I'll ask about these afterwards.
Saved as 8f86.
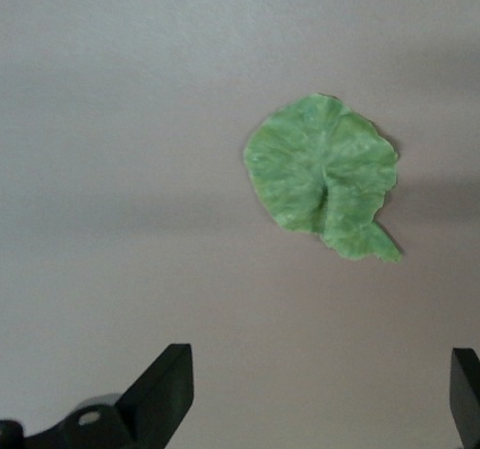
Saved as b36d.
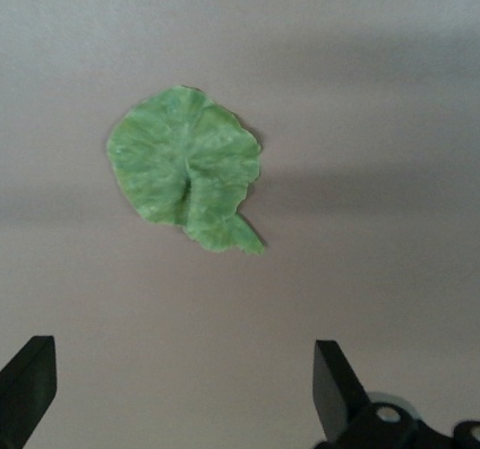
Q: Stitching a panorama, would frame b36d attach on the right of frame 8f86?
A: Yes.
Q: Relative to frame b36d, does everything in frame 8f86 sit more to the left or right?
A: Right.
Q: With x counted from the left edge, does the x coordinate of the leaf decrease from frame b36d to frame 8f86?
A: No.
